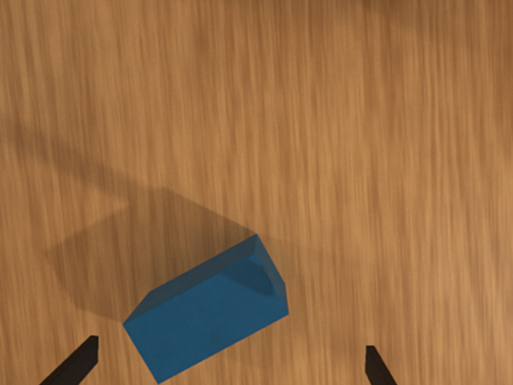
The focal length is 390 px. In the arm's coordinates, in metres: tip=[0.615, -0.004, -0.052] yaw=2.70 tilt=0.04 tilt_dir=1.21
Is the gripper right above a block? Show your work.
Block: pixel (207, 309)
Going straight down, the gripper lands at: (238, 319)
Offset right in the picture ≈ -0.013 m
Offset up in the picture ≈ 0.004 m
Picture right, in the arm's axes = (cos(yaw), sin(yaw)) = (cos(2.70), sin(2.70)) = (-0.904, 0.427)
Picture up, in the arm's axes = (-sin(yaw), cos(yaw)) = (-0.427, -0.904)
Move = offset right * picture right + offset up * picture up = -0.013 * (-0.904, 0.427) + 0.004 * (-0.427, -0.904) = (0.010, -0.009) m
New position = tip + move = (0.615, -0.004) + (0.010, -0.009) = (0.625, -0.013) m
Length of the move = sqrt(0.010^2 + (-0.009)^2) = 0.013 m
Lined up (within 0.02 m)? 0.013 < 0.02, so yes
